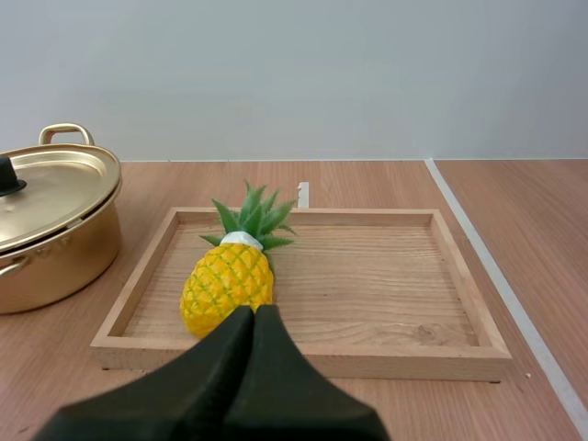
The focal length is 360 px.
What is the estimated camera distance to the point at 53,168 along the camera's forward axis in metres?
0.323

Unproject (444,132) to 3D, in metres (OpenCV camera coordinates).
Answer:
(0.186, -0.115, 0.446)

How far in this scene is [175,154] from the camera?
48.1 centimetres

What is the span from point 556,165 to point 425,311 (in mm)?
334

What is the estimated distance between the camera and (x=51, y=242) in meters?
0.242

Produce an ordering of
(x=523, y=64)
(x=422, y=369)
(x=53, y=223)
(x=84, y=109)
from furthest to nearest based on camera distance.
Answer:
(x=84, y=109) → (x=523, y=64) → (x=53, y=223) → (x=422, y=369)

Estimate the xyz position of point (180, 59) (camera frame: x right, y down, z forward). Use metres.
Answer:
(-0.132, -0.188, 0.402)

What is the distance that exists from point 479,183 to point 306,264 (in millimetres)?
252

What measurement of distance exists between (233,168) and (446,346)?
338 millimetres

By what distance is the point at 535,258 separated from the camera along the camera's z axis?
1.025 ft

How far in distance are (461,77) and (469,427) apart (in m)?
0.360

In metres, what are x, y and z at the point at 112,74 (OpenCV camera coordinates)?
(-0.216, -0.176, 0.415)

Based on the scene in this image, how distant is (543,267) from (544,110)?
0.229 m

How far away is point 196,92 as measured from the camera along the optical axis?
425 millimetres

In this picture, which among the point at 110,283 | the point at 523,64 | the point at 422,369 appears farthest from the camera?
the point at 523,64

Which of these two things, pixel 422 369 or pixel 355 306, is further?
pixel 355 306

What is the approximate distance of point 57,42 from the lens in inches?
15.55

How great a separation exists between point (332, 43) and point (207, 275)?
0.299 meters

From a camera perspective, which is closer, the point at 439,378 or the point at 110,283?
the point at 439,378

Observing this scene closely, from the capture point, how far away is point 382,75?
406 millimetres

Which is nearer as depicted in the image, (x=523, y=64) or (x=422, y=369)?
(x=422, y=369)

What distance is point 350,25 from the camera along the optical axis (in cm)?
37.4

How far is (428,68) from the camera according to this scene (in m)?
0.398
